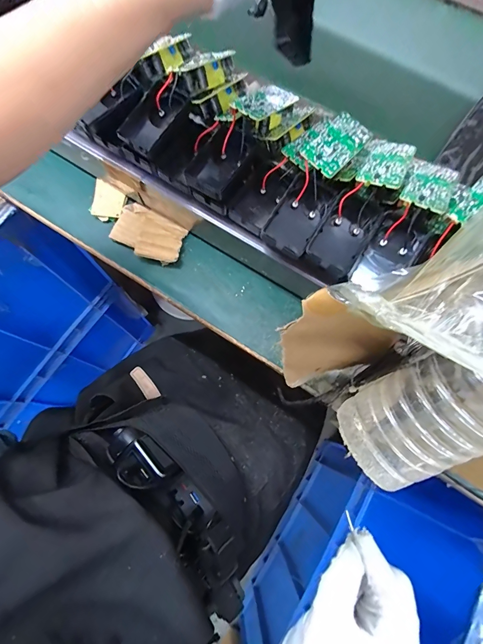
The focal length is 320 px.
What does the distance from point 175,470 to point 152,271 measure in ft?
0.83

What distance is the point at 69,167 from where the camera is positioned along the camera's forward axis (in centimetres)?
40.6

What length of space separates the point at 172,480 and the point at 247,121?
0.40m

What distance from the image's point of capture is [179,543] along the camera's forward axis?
32.2 centimetres

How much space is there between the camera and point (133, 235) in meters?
0.37

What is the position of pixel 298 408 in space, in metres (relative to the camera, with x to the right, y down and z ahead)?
(0.104, 0.158, 0.584)

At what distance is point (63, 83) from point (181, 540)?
0.41 meters

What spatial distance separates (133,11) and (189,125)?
12.1cm

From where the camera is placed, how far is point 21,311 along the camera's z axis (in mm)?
573

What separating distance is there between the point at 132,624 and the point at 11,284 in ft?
1.61

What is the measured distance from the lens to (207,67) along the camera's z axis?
0.30m

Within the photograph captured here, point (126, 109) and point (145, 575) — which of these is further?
point (126, 109)

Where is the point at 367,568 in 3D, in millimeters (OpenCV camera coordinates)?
(88, 171, 222)

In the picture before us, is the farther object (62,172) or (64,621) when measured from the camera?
(62,172)

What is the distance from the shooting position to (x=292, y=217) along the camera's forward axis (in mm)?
313

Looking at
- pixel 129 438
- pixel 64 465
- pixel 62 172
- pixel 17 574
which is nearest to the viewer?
pixel 17 574

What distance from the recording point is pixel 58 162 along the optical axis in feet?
1.30

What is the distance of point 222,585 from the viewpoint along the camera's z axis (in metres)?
0.35

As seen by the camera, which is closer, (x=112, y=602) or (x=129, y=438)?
(x=112, y=602)

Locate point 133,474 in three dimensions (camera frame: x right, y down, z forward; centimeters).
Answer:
(-11.6, 16.4, 34.4)

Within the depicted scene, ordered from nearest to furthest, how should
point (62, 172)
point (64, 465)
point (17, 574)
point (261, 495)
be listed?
point (17, 574) → point (64, 465) → point (62, 172) → point (261, 495)

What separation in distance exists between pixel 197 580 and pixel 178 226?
0.40 meters

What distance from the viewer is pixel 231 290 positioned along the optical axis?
0.37 metres
